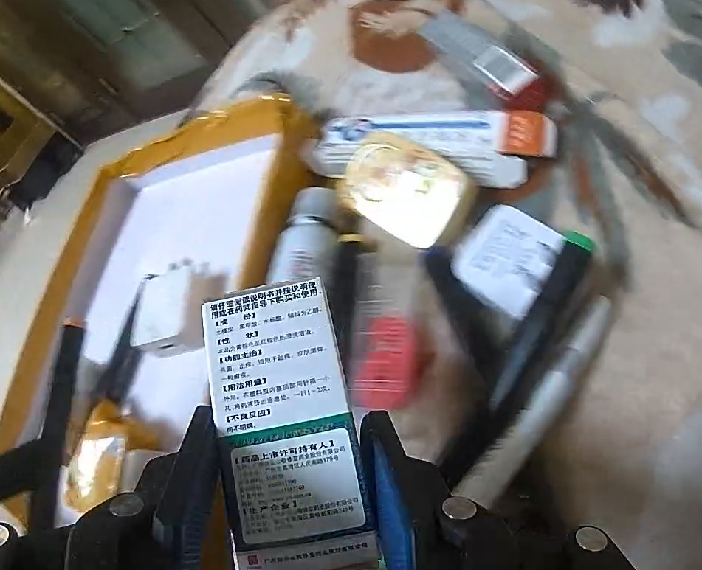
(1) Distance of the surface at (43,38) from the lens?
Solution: 58.3 in
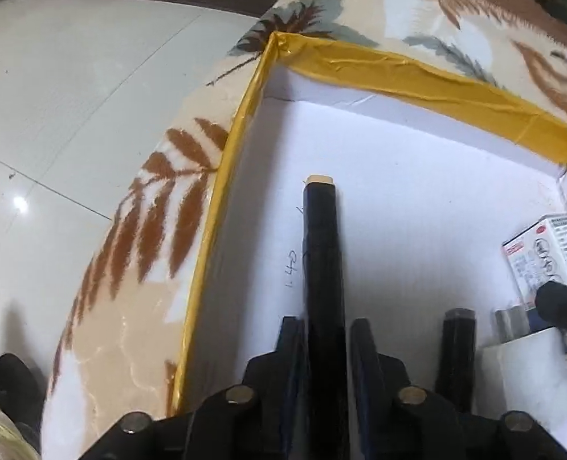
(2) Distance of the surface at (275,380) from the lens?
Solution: 3.5 in
